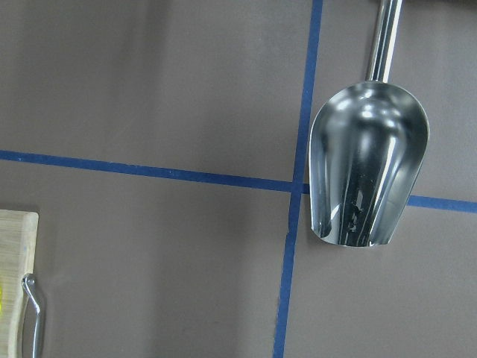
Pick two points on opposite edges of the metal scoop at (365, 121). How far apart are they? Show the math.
Physical size ≈ 9.3 cm
Edges: (320, 110), (428, 138)
Size in pixels = √((428 − 320)² + (138 − 110)²) = 112 px
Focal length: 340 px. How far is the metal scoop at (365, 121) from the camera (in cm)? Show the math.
Depth = focal length × physical size ÷ size in pixels = 340 × 9.3 ÷ 112 = 28.2 cm
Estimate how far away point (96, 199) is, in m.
0.35
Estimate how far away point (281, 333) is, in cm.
33.1
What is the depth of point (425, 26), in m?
0.33
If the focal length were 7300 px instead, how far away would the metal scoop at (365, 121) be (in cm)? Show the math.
Depth = focal length × physical size ÷ size in pixels = 7300 × 9.3 ÷ 112 = 606.2 cm
